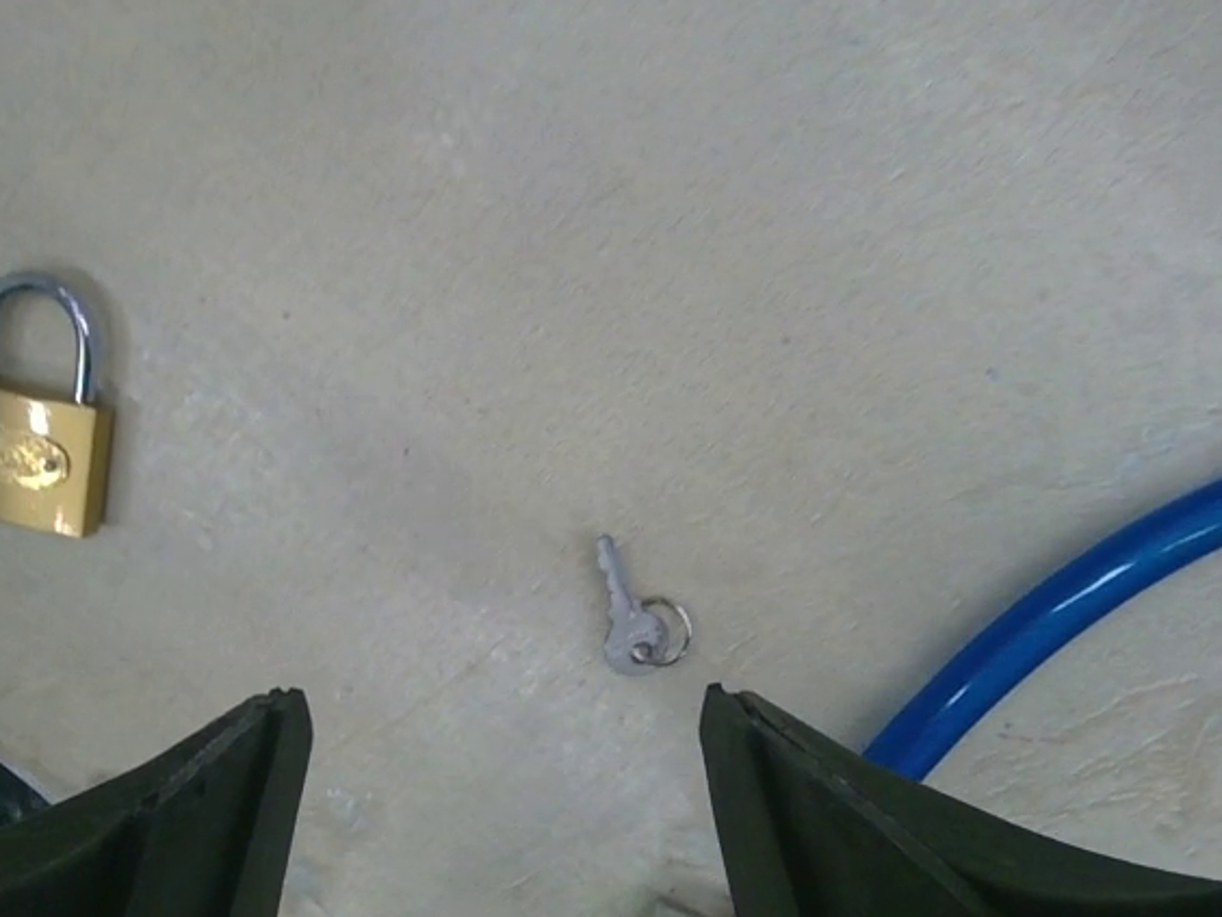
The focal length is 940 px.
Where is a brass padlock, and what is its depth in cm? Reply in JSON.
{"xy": [24, 434], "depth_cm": 21.2}
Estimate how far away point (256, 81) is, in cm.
20.0
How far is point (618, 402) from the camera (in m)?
0.203
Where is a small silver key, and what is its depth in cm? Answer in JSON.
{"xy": [638, 629], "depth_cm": 21.1}
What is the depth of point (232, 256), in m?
0.208
